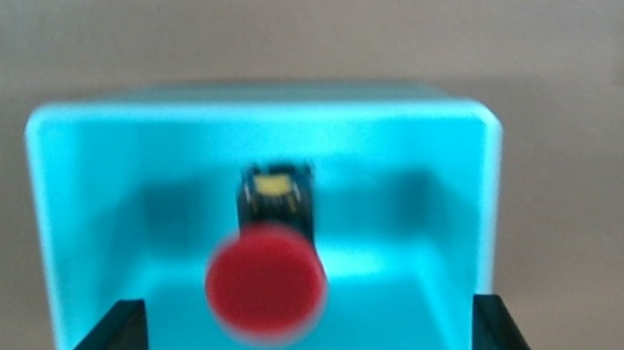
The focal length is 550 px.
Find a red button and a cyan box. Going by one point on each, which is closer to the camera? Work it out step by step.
Red button: at (265, 284), depth ~ 16.6 cm
Cyan box: at (136, 170), depth ~ 23.6 cm
Depths: 16.6 < 23.6
Answer: red button
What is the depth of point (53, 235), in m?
0.170
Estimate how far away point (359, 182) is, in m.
0.245
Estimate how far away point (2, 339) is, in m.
0.255
